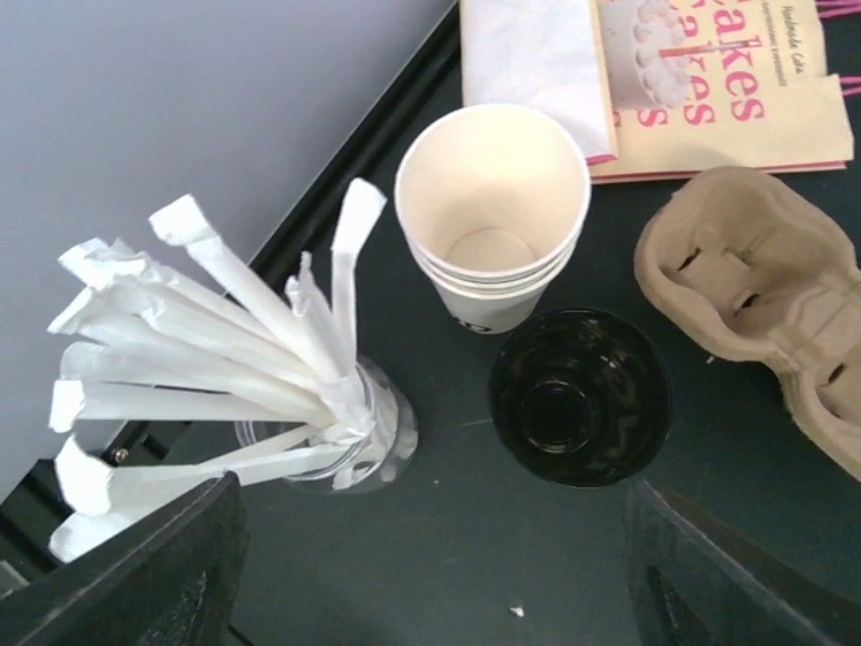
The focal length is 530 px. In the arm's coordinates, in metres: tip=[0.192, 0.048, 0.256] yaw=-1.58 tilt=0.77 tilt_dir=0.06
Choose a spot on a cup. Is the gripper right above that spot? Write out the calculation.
Cup: at (491, 185)
Where the gripper would land: (462, 502)
Error right in the image ≈ 0.019 m
Error up in the image ≈ 0.171 m
Image right, in the arm's axes = (cos(yaw), sin(yaw)) = (cos(-1.58), sin(-1.58)) = (-0.009, -1.000)
Image up, in the arm's axes = (-sin(yaw), cos(yaw)) = (1.000, -0.009)
Move = error right * image right + error up * image up = 0.019 * (-0.009, -1.000) + 0.171 * (1.000, -0.009) = (0.171, -0.021) m
Goal = tip + move = (0.192, 0.048) + (0.171, -0.021) = (0.363, 0.027) m
Length of the move = sqrt(0.171^2 + (-0.021)^2) = 0.172 m
Lined up (within 0.02 m)? 0.172 >= 0.02, so no
